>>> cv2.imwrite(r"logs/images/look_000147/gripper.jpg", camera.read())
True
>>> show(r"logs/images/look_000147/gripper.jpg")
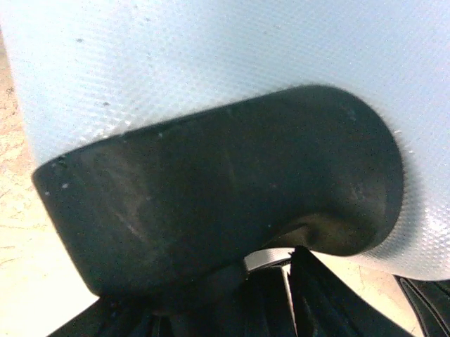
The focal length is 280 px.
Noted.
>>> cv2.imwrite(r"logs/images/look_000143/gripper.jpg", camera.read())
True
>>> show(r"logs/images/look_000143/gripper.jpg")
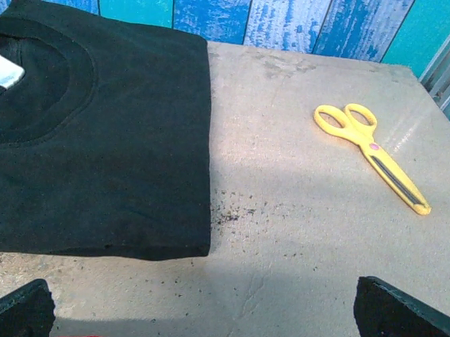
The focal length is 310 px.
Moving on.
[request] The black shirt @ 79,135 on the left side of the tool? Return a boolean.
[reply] true
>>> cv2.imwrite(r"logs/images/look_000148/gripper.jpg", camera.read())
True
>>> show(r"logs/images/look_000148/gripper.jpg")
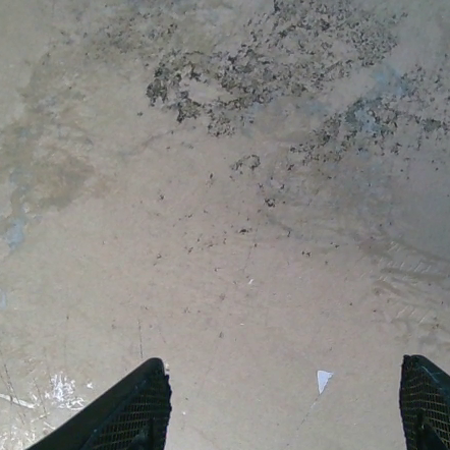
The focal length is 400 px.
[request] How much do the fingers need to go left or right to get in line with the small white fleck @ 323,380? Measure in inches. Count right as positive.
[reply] +1.0
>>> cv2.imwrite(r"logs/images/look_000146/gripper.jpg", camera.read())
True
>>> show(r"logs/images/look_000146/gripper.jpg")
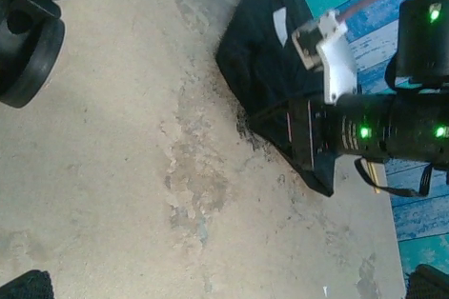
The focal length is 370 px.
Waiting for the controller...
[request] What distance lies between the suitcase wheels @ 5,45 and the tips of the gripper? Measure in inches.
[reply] 6.8
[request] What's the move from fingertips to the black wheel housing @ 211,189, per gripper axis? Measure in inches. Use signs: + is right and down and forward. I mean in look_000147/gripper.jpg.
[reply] (-0.1, -1.7, -0.8)
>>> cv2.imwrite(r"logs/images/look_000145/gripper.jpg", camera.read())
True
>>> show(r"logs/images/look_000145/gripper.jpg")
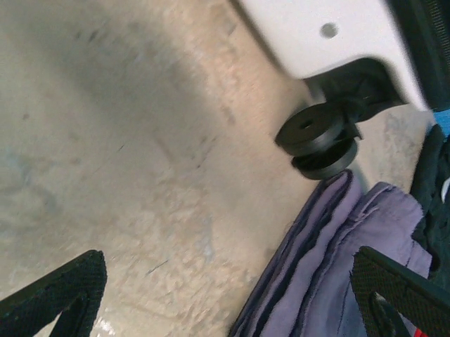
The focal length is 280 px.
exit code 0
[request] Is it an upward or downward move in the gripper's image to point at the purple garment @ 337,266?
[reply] down
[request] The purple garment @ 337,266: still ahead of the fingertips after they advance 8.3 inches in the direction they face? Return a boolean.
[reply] false
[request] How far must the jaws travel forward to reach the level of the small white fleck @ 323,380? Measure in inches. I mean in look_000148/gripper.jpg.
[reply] 4.4
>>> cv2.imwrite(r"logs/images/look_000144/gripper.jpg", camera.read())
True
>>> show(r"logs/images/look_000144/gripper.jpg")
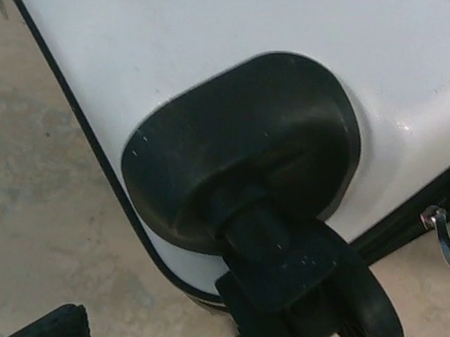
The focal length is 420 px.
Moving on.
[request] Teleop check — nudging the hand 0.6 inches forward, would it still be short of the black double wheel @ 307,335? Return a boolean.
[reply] true
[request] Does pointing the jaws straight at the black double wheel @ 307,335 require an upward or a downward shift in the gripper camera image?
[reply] down
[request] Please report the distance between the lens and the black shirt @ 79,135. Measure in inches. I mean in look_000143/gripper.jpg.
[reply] 9.0
